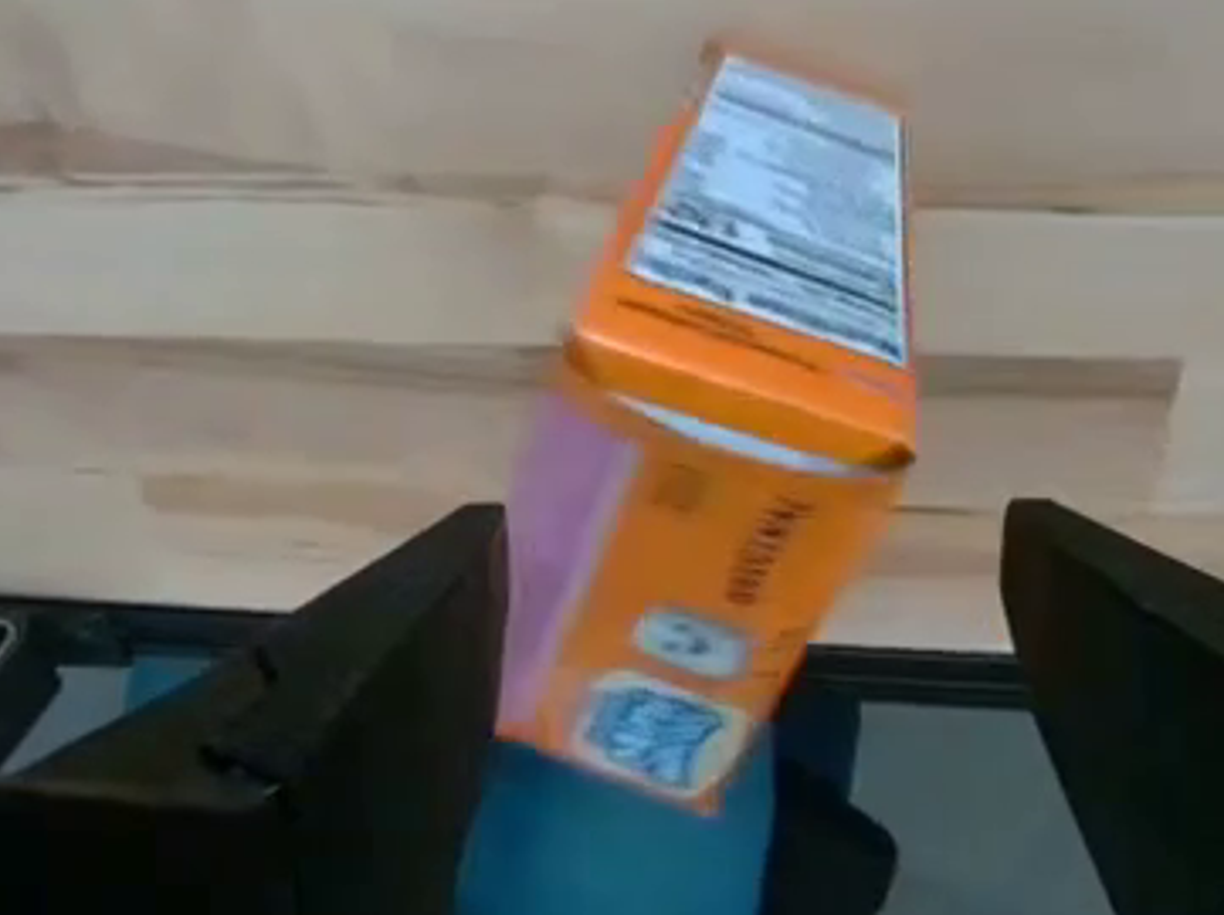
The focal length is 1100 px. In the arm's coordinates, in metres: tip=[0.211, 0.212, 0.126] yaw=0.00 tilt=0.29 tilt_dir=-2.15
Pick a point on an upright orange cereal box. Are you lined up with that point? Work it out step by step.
Upright orange cereal box: at (727, 438)
Where the gripper would land: (784, 448)
Gap right in the image ≈ -0.006 m
Gap up in the image ≈ 0.001 m
Image right, in the arm's axes = (cos(yaw), sin(yaw)) = (cos(0.00), sin(0.00)) = (1.000, 0.000)
Image up, in the arm's axes = (-sin(yaw), cos(yaw)) = (0.000, 1.000)
Move = gap right × image right + gap up × image up = -0.006 × (1.000, 0.000) + 0.001 × (0.000, 1.000) = (-0.006, 0.001) m
Target = tip + move = (0.211, 0.212) + (-0.006, 0.001) = (0.205, 0.213) m
Distance to move = √((-0.006)² + 0.001²) = 0.006 m
Lined up (within 0.02 m)? 0.006 < 0.02, so yes
